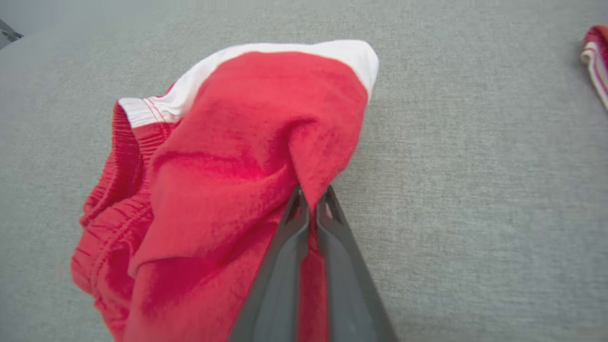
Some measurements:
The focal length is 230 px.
- For this image, determine the depth of the garment located at 228,166.
- 9.9 cm.
- From where this photo was taken, how far away is pixel 396,119?
- 15.9 cm.
- Length of the straight line joining pixel 43,111 and the garment located at 228,166?
- 28.7 cm.
